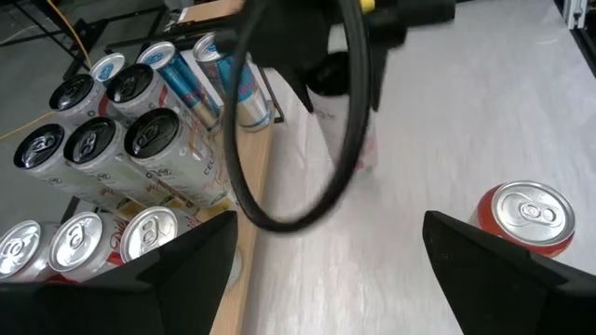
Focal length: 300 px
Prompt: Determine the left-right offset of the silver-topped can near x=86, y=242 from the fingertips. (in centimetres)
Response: Close to 20.2 cm left.

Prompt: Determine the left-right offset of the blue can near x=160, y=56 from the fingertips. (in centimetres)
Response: Close to 17.8 cm left.

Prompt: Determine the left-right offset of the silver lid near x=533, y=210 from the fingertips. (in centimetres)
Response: Close to 16.8 cm right.

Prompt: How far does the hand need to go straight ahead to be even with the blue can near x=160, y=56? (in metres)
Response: That'd be 0.283 m.

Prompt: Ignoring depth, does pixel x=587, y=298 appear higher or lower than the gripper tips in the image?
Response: Pixel x=587, y=298 is lower in the image.

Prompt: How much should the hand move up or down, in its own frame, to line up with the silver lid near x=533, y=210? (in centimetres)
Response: It's 5.2 cm down.

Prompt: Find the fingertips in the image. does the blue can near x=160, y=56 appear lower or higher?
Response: The blue can near x=160, y=56 is higher in the image.

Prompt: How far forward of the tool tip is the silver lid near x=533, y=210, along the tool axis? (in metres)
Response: It's 0.109 m.

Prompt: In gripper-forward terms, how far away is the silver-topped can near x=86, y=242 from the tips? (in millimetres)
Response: Close to 131 mm.

